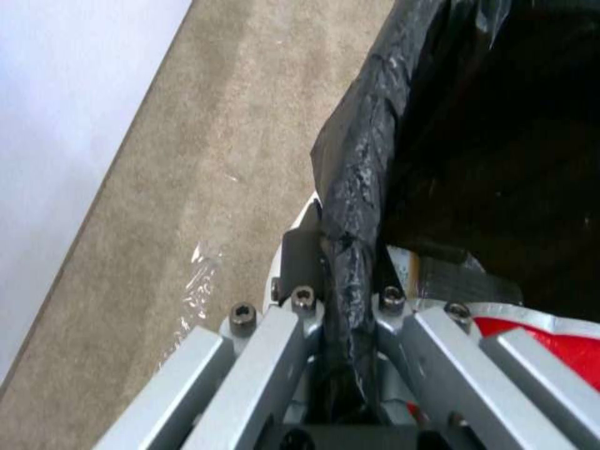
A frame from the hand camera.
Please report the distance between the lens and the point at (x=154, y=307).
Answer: 0.467 metres
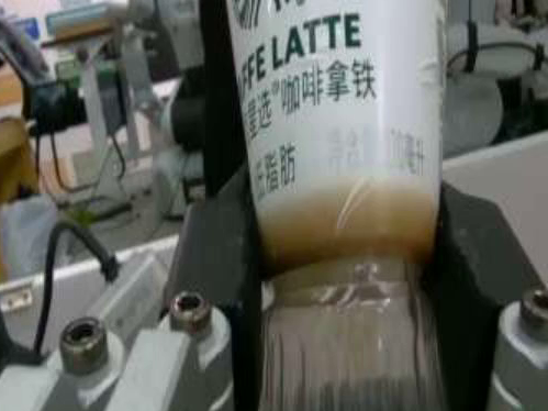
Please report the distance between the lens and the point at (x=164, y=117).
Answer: 2.406 metres
